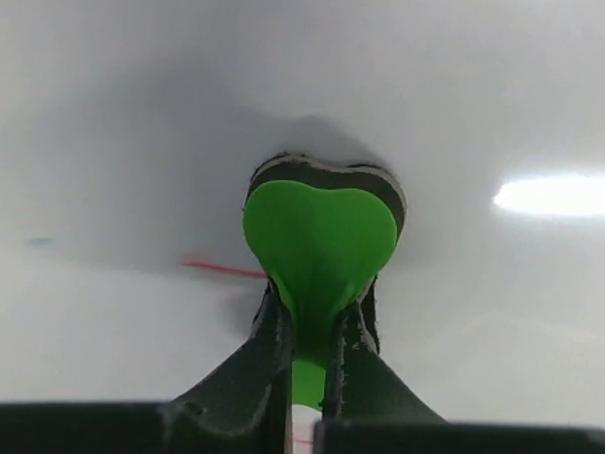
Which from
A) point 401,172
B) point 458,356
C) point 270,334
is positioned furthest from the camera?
point 458,356

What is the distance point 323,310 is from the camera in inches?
4.96

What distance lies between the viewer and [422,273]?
146 millimetres

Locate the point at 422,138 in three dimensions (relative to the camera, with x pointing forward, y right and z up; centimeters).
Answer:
(12.9, 2.9, 2.1)

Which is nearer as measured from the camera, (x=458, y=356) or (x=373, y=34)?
(x=373, y=34)

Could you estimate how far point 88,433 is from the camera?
0.115 feet

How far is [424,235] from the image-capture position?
14.0 cm

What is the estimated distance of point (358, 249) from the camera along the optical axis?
0.391 ft

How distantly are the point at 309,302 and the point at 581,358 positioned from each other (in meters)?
0.09

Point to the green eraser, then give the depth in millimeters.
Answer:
(319, 239), 119 millimeters

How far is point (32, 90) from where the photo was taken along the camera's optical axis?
0.14m

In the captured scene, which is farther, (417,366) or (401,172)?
(417,366)

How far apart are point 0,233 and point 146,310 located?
0.145ft

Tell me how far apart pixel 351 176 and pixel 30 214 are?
90 millimetres

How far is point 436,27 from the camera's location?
0.12 m

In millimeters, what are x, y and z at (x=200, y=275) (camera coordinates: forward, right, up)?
(155, -28, -14)

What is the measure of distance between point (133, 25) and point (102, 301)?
79mm

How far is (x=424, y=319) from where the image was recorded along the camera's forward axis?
15.2 centimetres
